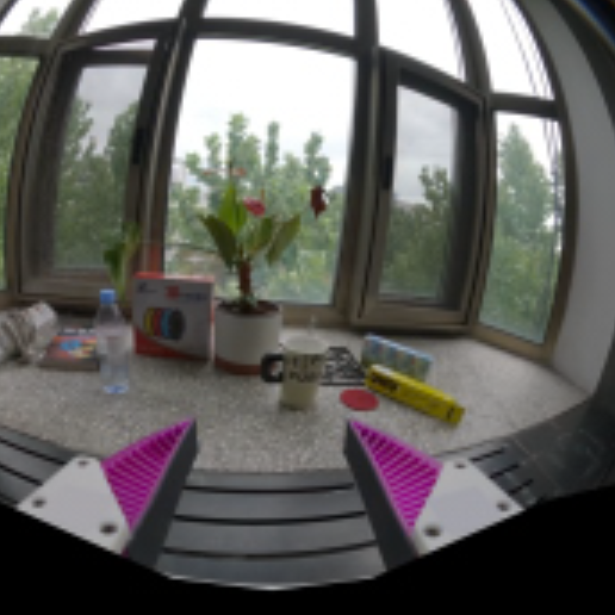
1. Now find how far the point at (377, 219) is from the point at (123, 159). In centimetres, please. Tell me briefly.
Just about 89.7 cm.
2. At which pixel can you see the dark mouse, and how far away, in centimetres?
No dark mouse in view, so I can't say.
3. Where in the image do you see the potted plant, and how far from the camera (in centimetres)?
(248, 284), 74.7 cm
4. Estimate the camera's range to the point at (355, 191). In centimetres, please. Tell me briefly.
Close to 106.8 cm.
